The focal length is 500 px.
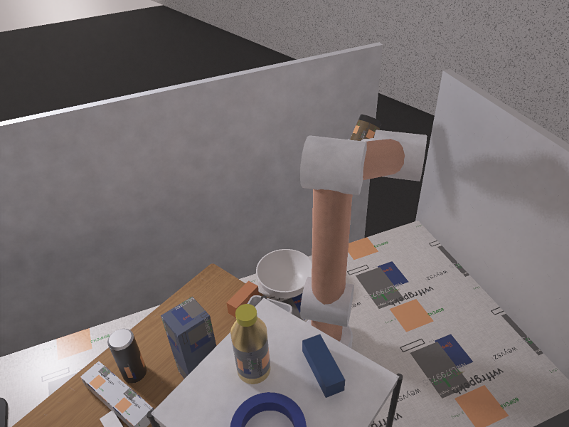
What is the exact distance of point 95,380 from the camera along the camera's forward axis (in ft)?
3.49

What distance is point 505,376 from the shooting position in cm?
107.8

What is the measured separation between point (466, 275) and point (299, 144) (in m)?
0.61

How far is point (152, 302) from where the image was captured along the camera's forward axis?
5.520 feet

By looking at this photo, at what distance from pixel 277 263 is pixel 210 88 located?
489mm

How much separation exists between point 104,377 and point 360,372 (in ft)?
1.93

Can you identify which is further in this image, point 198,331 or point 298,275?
point 298,275

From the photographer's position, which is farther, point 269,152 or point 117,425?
point 269,152

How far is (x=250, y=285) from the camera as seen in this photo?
1245 mm

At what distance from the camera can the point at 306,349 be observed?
78.9 centimetres

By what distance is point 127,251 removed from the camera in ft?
4.96

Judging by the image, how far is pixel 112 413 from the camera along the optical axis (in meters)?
1.03

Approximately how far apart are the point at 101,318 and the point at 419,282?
102.7 cm

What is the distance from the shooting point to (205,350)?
102.9 cm

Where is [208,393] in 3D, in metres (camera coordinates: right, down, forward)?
(-0.118, 0.277, 0.767)

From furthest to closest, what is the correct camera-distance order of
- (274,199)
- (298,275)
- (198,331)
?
1. (274,199)
2. (298,275)
3. (198,331)

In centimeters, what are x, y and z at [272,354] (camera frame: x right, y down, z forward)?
(-1.9, 23.1, 81.5)
